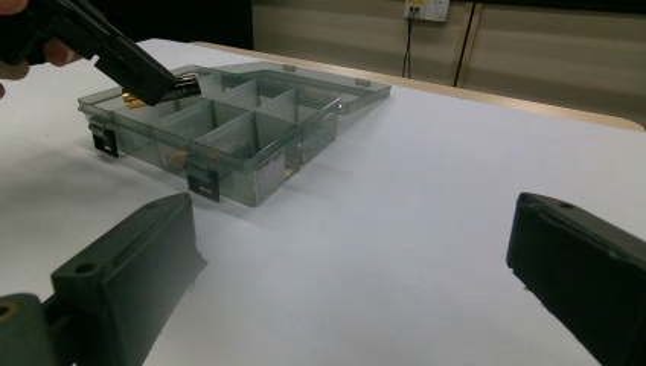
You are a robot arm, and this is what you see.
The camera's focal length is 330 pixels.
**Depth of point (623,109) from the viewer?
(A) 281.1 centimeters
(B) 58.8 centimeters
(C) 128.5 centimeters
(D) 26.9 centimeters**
C

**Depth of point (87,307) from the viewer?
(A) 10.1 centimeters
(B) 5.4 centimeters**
B

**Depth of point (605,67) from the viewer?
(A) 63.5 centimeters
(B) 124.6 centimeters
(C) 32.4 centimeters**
B

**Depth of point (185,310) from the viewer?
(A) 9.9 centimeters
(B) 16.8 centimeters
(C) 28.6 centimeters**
B

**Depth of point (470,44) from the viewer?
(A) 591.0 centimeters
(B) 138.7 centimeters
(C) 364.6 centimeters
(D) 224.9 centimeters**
B

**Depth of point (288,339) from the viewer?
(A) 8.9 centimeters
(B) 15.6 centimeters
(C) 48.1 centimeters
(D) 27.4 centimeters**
B

